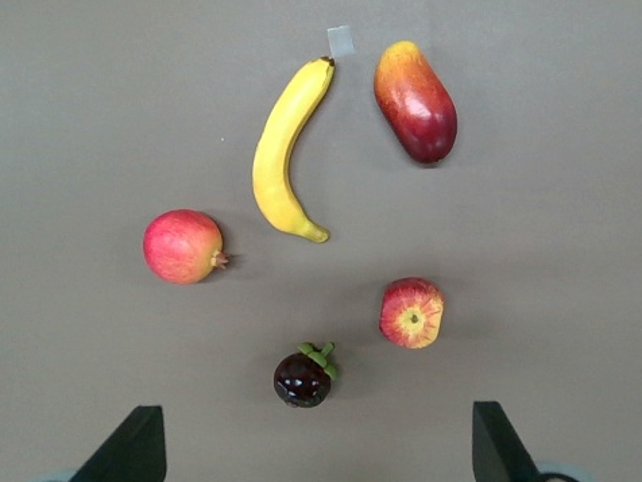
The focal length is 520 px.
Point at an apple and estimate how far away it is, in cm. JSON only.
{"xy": [412, 307], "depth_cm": 51.3}
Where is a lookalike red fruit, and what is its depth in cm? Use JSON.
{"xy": [414, 103], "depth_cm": 49.1}
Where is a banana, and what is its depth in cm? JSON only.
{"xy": [279, 205], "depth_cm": 53.6}
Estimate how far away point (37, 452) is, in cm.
63.3
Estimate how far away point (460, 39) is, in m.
0.531
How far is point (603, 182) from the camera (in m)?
0.540
